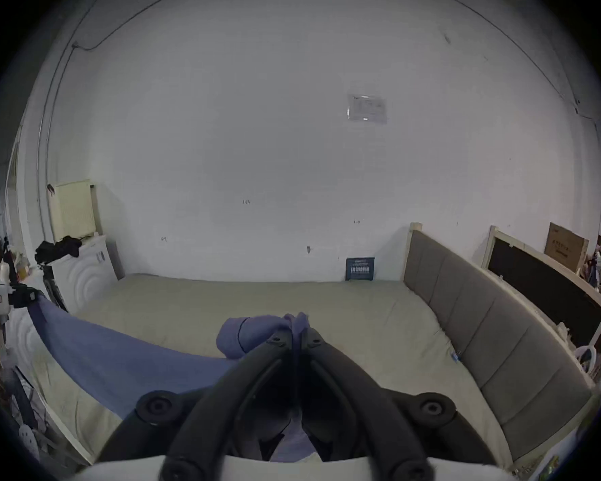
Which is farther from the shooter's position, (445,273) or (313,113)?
(313,113)

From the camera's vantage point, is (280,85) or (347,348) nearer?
(347,348)

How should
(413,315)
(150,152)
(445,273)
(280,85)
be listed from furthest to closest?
(150,152) → (280,85) → (413,315) → (445,273)

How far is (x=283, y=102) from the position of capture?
858 mm

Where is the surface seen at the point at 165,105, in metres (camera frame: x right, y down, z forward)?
(-0.856, -0.872, 0.831)

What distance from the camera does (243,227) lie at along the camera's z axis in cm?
106.7

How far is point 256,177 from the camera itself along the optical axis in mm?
985

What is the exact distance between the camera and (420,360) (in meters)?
0.485

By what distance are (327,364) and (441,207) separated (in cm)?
130.4

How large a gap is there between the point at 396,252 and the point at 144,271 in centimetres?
183.6

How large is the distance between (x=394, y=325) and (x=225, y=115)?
4.381ft

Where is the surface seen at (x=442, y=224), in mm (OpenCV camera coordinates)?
(921, -112, 1026)

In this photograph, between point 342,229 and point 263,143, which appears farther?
point 342,229

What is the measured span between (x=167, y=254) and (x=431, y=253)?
157.5cm

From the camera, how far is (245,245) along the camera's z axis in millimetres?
1099

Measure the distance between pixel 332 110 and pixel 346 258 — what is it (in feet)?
2.738

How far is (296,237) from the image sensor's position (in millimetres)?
1079

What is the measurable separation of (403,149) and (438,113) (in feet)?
1.319

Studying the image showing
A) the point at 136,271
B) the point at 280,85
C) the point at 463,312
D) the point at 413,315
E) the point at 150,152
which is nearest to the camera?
the point at 463,312

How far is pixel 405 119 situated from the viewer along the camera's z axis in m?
0.854

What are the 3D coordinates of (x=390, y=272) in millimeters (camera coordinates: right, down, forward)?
(575, 197, 1129)

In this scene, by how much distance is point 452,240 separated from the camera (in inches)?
41.49

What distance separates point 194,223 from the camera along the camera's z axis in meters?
1.067
